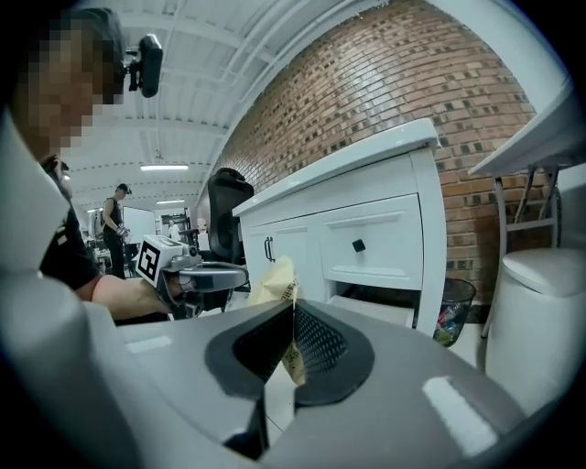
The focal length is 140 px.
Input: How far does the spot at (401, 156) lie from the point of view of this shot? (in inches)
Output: roughly 9.3 in
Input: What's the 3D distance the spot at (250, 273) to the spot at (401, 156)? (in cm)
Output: roughly 99.0 cm
